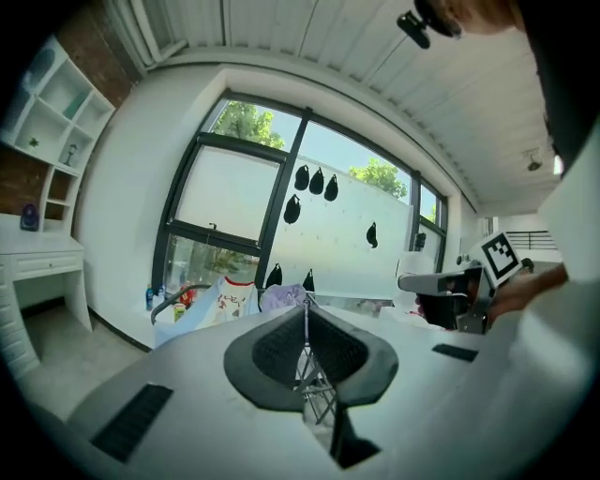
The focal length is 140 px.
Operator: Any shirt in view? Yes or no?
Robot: yes
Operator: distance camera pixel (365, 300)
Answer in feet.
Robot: The camera sees pixel (365, 300) at a depth of 4.8 feet.
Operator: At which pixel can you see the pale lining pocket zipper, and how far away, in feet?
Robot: I can't spot any pale lining pocket zipper.
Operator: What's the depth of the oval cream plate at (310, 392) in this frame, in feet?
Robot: I don't see an oval cream plate.
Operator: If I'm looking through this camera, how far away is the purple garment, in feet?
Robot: From the viewpoint of this photo, the purple garment is 2.4 feet away.
